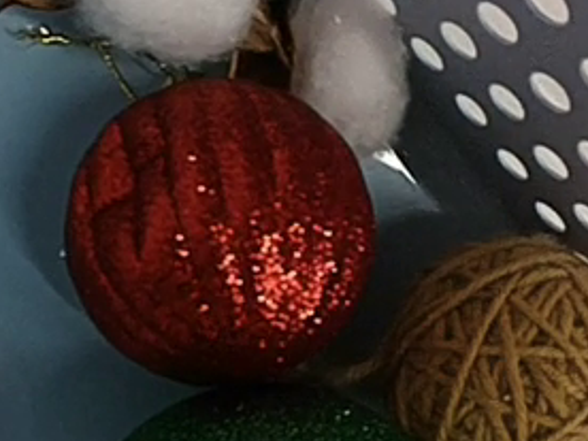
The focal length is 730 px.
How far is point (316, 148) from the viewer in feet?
0.409

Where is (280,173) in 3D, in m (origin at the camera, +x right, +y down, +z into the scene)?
(-0.002, -0.008, 0.120)

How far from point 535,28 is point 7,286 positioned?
0.124m

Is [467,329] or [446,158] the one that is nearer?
[467,329]

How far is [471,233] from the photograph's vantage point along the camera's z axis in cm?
17.2

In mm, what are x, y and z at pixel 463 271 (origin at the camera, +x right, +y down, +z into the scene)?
(33, 10, 140)

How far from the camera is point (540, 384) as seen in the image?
0.416 ft

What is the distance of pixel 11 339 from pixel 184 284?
6.7 centimetres

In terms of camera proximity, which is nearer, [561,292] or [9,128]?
[561,292]

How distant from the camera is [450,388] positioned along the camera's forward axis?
0.429 feet

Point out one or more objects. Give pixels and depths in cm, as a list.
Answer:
- red glitter ball [222, 229]: 11.6 cm
- tan twine ball [516, 365]: 12.8 cm
- pale blue perforated plastic basket [576, 56]: 10.6 cm

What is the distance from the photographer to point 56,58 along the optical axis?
15.5 cm

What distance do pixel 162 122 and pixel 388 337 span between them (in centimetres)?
6.3

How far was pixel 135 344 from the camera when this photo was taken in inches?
4.74

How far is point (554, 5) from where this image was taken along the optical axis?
10.2 cm

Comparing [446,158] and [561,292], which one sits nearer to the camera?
[561,292]

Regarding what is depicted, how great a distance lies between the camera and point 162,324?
11.7 centimetres

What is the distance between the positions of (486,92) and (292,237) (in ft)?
0.167
